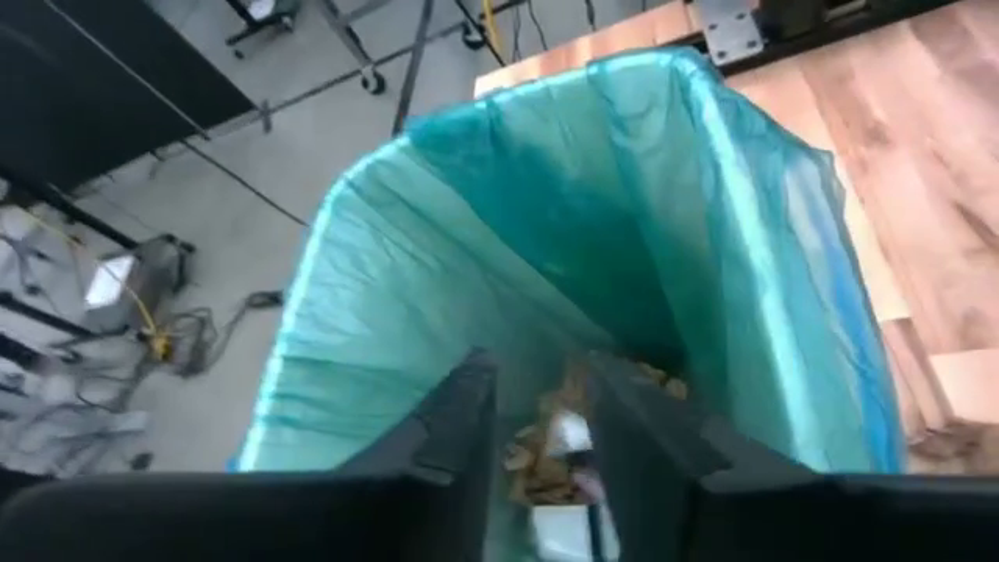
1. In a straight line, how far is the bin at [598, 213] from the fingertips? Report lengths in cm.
15.7
